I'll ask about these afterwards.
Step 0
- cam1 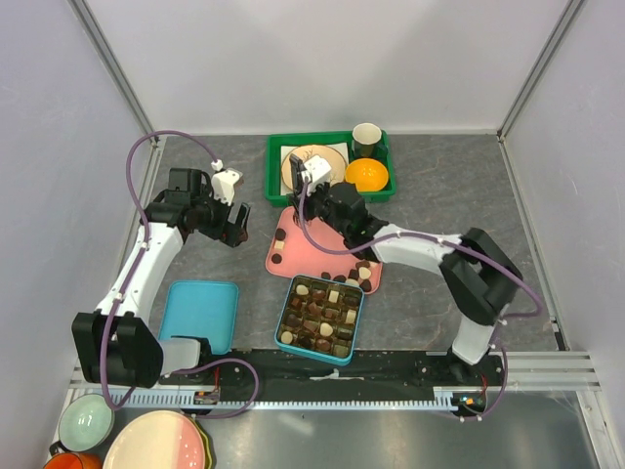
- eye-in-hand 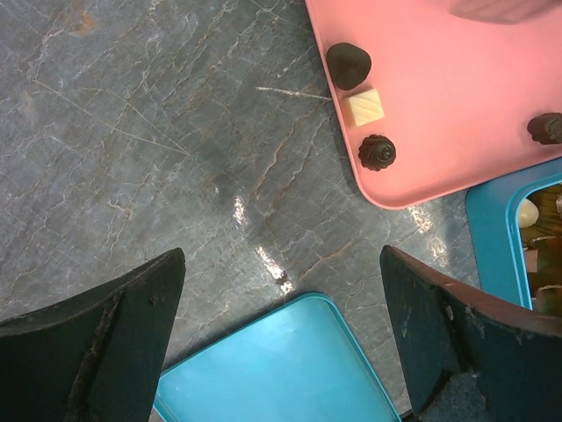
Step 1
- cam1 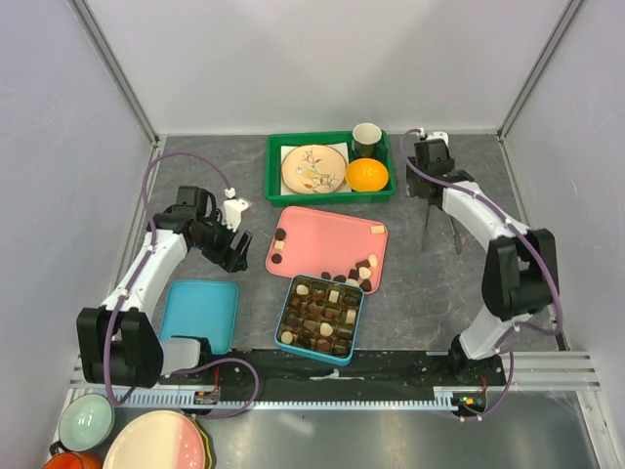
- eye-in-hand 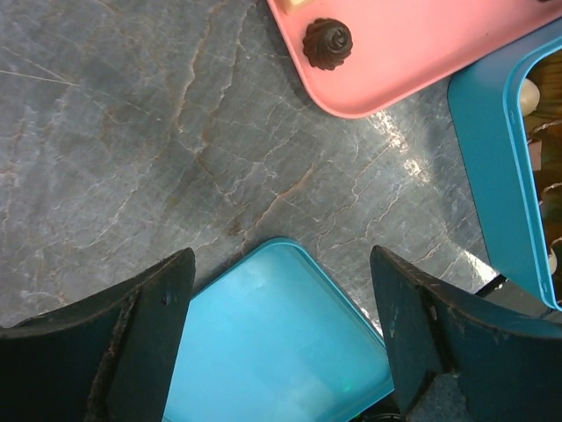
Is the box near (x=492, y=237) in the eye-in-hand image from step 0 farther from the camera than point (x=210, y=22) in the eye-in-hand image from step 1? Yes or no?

Yes.

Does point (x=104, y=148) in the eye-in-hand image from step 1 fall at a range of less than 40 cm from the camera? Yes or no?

Yes.

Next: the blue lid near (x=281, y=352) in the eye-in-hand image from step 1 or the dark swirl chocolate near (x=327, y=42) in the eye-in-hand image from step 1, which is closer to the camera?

The dark swirl chocolate.

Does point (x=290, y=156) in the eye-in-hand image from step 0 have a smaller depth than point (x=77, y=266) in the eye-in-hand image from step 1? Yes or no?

No.

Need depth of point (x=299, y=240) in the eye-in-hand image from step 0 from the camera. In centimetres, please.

29.6 cm.

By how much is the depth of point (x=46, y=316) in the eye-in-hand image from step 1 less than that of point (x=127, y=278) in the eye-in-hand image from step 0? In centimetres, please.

2.8 cm.

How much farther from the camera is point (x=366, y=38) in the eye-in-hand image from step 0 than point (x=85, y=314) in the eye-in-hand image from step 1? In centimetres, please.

18.8 cm.

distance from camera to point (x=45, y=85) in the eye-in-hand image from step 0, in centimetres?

26.1 cm.

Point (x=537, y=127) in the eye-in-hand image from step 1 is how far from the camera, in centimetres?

20.8 cm.

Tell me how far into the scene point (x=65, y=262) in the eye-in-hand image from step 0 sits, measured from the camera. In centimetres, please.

28.7 cm.

